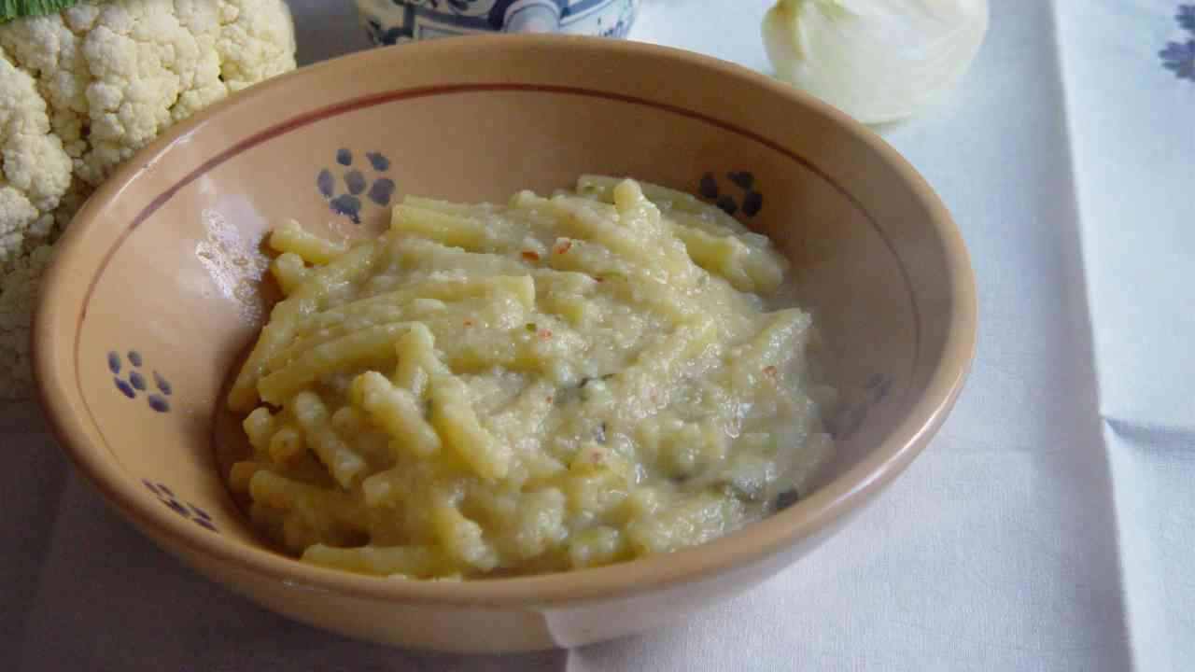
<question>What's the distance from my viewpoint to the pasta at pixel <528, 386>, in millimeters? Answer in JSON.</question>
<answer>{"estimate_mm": 378}</answer>
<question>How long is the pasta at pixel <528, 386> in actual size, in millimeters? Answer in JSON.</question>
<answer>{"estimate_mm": 125}</answer>
